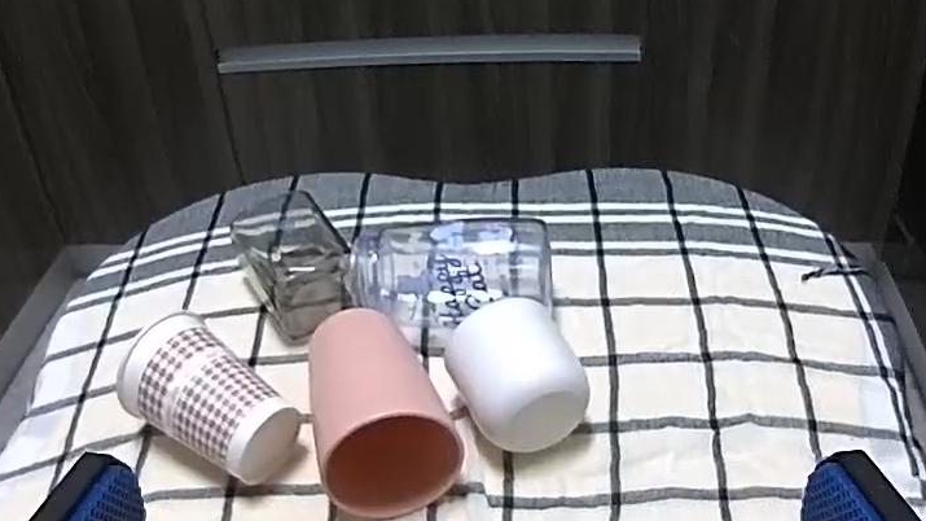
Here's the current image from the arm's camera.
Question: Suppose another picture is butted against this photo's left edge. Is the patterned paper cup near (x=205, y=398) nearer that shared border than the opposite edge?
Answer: yes

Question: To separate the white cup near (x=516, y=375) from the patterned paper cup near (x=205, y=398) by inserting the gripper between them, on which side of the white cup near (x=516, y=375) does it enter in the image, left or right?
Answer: left

